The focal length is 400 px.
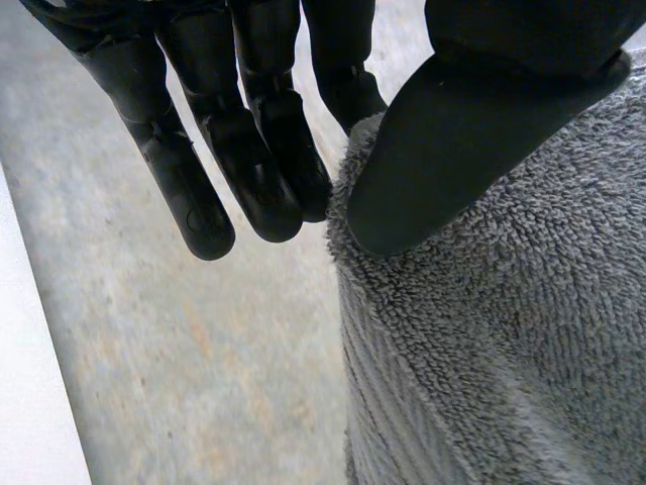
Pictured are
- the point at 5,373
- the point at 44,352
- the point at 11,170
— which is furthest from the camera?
the point at 11,170

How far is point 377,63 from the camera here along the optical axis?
32.73 inches

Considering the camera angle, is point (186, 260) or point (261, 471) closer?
point (261, 471)

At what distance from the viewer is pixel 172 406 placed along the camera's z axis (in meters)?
0.62

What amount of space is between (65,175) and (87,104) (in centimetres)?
15.8

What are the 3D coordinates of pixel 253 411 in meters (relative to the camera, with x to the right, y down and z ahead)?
(-0.110, 0.260, 0.619)

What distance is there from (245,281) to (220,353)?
0.12 m

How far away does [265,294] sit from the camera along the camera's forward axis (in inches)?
26.75

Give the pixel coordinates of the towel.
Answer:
[505,333]

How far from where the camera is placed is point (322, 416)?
61.5cm

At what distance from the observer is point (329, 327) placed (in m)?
0.66

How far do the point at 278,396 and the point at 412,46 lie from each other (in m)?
0.75

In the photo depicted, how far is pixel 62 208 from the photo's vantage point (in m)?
0.73

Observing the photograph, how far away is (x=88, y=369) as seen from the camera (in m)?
0.64

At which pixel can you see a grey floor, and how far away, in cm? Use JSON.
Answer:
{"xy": [151, 354], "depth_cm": 65.0}

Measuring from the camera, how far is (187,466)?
595 millimetres

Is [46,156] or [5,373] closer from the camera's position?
[5,373]

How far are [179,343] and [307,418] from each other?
0.24m

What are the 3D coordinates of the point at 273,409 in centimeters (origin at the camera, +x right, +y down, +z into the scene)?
(-8.0, 25.7, 61.9)
